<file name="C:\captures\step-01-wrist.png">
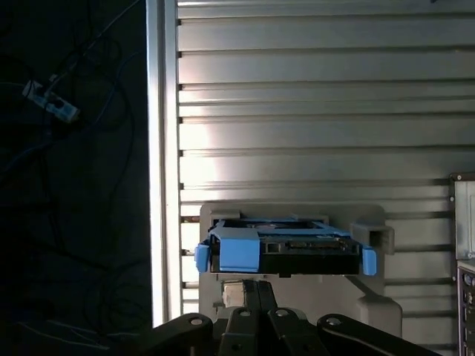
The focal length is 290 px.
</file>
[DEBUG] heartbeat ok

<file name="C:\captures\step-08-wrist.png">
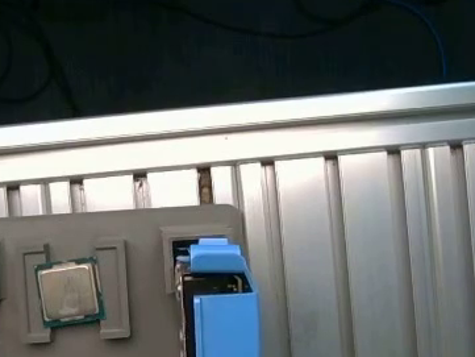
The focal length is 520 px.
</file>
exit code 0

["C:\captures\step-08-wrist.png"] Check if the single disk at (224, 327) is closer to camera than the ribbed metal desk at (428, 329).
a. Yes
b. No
a.
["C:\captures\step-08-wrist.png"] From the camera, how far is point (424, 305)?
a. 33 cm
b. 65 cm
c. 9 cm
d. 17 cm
a.
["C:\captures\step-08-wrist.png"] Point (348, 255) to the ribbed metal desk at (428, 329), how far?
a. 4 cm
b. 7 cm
b.
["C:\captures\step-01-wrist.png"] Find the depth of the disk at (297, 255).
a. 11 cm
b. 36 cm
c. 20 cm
c.
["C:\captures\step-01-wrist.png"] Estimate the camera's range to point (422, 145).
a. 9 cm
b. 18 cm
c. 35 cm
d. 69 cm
c.
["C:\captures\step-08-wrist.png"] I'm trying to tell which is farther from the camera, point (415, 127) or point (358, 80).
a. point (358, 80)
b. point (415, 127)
a.
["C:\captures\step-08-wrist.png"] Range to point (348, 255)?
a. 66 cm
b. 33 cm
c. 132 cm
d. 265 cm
b.
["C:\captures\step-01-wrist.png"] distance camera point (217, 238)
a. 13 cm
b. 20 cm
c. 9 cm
b.
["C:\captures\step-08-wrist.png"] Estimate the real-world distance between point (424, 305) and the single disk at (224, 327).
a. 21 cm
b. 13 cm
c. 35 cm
a.
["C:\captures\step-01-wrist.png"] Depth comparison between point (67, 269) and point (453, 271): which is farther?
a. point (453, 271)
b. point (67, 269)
b.
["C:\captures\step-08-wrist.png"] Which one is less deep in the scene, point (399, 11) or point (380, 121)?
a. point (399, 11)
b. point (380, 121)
b.
